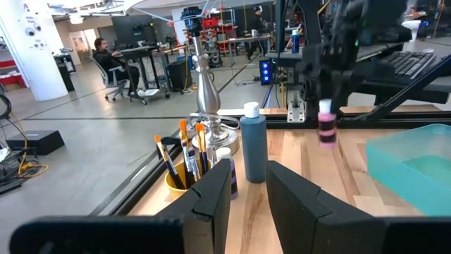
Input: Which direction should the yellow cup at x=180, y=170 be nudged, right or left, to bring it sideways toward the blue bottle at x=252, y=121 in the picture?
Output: Right.
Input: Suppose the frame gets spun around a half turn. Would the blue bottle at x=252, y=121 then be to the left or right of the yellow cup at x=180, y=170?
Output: Left.
